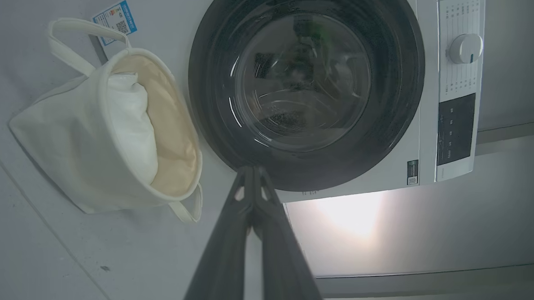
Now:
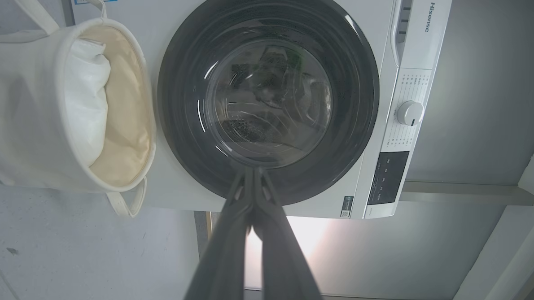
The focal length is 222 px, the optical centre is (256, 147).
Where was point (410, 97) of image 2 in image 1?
[462, 30]
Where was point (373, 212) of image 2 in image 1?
[445, 172]
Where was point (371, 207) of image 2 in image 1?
[442, 168]
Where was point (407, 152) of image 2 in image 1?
[473, 95]
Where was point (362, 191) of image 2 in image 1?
[428, 152]
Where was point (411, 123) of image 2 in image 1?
[470, 60]
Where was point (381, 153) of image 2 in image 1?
[440, 104]
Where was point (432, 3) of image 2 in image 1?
out of view
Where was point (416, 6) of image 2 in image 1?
out of view
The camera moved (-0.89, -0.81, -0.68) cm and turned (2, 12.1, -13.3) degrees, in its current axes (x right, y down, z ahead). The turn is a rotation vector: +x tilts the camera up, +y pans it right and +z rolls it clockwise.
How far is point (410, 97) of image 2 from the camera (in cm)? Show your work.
Match in image 1: (462, 30)
Lens distortion: too large to triangulate
Depth ≈ 45.1 cm
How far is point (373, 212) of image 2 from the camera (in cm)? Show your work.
Match in image 1: (445, 172)
Lens distortion: too large to triangulate
Depth ≈ 56.2 cm
